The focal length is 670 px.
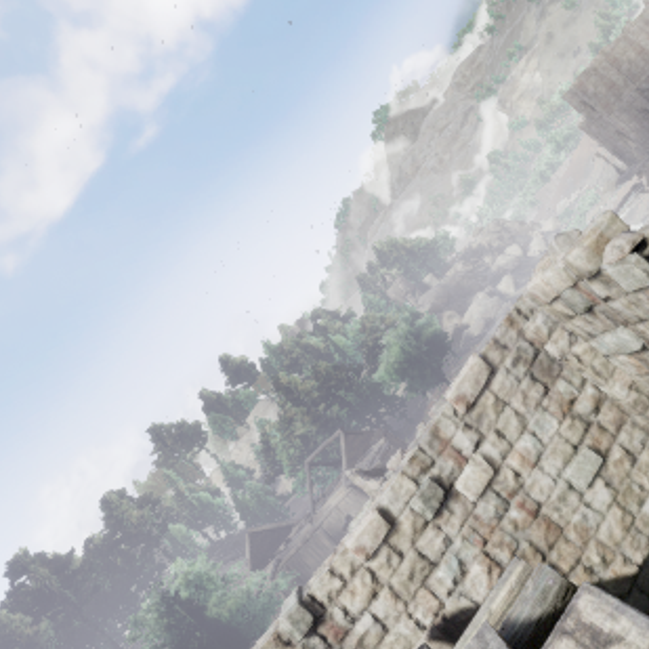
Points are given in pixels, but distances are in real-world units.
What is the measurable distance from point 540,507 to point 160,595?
132 feet

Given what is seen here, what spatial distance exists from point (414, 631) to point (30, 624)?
8178 centimetres

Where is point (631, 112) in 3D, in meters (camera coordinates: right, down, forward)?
(34.70, -23.97, 68.73)

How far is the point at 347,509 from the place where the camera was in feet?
177

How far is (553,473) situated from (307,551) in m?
49.0

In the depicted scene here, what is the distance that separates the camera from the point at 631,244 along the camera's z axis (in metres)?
7.09

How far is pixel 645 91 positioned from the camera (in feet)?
206

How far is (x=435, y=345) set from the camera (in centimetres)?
7007

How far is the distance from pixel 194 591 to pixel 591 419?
129 ft

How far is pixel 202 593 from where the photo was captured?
44.8 meters

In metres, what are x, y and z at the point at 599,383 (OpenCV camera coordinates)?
(4.25, 0.86, 9.94)

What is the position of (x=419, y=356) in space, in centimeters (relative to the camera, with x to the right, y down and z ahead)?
(1011, 275, 6857)

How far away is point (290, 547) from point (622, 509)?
49.6 meters

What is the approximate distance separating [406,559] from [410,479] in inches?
41.2

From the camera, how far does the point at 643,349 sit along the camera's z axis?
8599 millimetres

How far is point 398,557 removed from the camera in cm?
985

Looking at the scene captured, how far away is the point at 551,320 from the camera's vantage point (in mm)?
9991

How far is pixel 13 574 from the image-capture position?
8270cm
